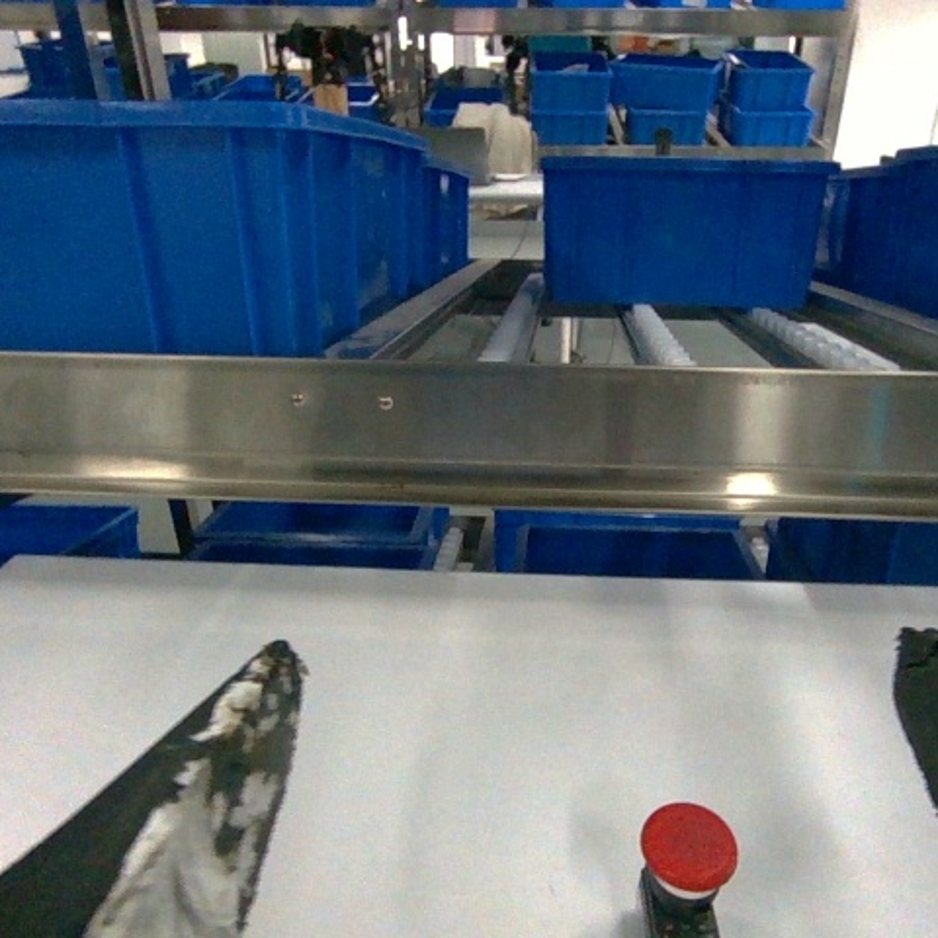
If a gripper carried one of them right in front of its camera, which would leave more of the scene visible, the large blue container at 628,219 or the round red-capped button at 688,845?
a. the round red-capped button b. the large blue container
a. the round red-capped button
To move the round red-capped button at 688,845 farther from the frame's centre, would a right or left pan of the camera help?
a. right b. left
b. left
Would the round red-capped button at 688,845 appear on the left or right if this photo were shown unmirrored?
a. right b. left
a. right
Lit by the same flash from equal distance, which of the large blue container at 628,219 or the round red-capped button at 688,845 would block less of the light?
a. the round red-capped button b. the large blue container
a. the round red-capped button
